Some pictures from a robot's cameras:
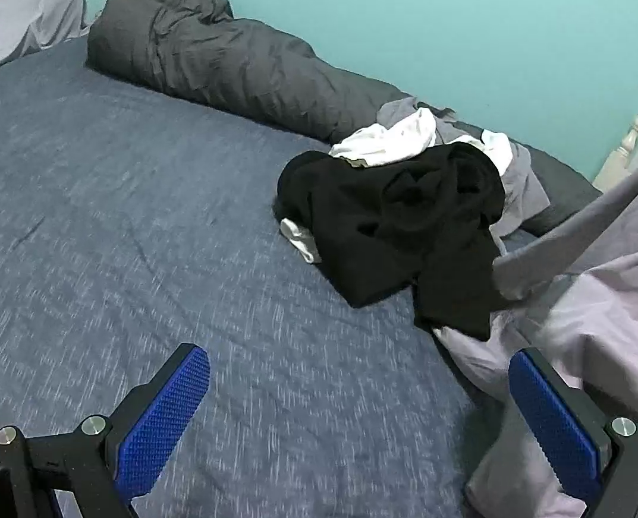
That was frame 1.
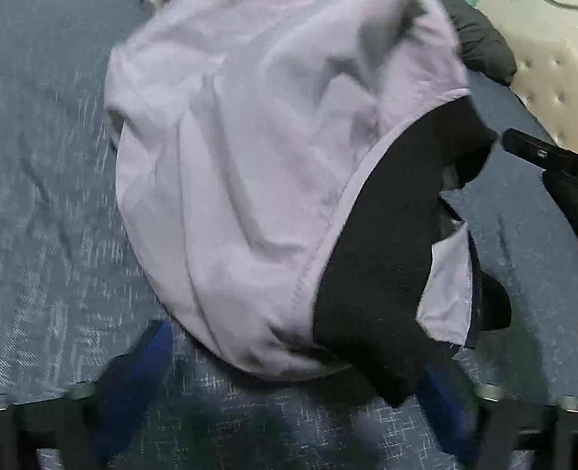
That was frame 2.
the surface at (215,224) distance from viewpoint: 13 cm
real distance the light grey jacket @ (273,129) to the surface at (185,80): 8 cm
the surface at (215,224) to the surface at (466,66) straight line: 111 cm
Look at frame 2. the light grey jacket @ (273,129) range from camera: 12 cm
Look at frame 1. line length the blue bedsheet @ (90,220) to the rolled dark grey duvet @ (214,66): 47 cm
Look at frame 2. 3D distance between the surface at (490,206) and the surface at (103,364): 49 cm
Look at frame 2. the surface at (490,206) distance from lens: 41 cm
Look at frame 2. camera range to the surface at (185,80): 16 cm
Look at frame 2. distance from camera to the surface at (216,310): 13 cm
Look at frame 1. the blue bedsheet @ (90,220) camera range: 38 cm
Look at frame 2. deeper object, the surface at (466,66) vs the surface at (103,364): The surface at (466,66)
